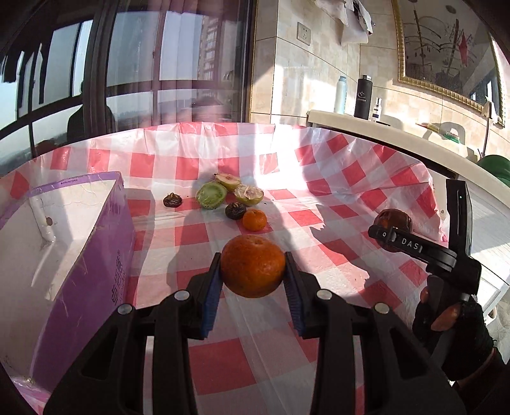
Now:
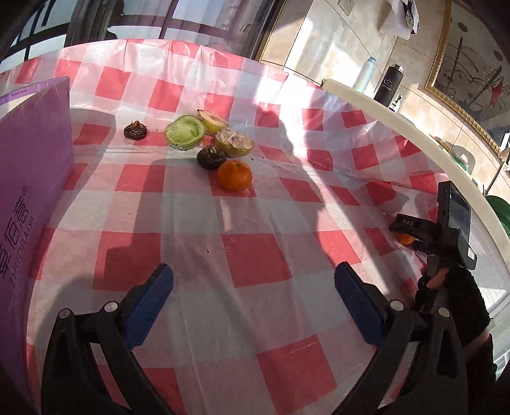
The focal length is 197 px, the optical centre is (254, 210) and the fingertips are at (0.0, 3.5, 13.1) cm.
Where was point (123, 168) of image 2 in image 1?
[174, 229]
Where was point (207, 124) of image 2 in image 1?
[225, 184]
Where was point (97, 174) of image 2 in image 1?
[156, 237]
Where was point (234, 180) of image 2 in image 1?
[255, 223]
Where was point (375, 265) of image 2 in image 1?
[374, 257]
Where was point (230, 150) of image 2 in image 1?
[247, 201]
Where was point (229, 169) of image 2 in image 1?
[250, 217]
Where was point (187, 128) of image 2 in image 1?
[212, 192]
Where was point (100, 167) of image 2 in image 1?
[157, 232]
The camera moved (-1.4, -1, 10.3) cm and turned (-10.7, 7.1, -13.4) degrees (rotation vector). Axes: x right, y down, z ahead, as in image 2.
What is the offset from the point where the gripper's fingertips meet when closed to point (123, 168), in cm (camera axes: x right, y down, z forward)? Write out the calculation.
Same point in image 1: (174, 229)
Lens distortion: too large to triangulate
Estimated depth ≈ 20.3 cm
Right of the camera ≈ -16.3 cm
Down from the camera ≈ -5.3 cm
Offset = (right, down, depth) − fingertips = (-16.3, -5.3, 20.3) − (0.0, 3.5, 13.1) = (-16.3, -8.8, 7.2) cm
Between the fingers? no
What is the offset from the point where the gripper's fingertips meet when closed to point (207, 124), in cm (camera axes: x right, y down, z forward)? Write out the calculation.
Same point in image 1: (225, 184)
Lens distortion: too large to triangulate
Estimated depth ≈ 30.7 cm
Right of the camera ≈ -7.9 cm
Down from the camera ≈ -14.7 cm
Offset = (right, down, depth) − fingertips = (-7.9, -14.7, 30.7) − (0.0, 3.5, 13.1) = (-7.9, -18.2, 17.6) cm
Between the fingers? no
